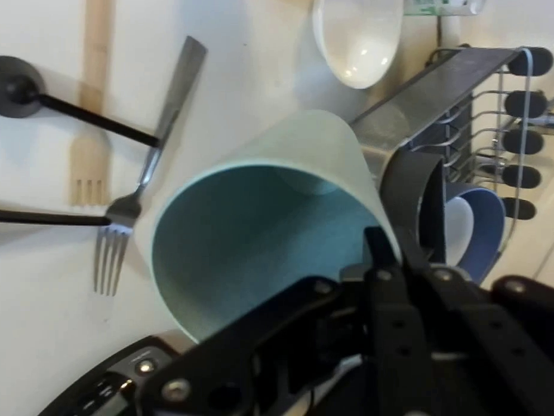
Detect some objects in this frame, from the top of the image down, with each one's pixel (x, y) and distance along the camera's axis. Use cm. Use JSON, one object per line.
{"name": "metal dish rack", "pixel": [432, 112], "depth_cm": 41.7}
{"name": "white bowl", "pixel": [459, 214], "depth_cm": 51.5}
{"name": "metal fork", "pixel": [112, 240], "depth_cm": 32.8}
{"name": "black kitchen scale", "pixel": [108, 388], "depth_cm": 32.8}

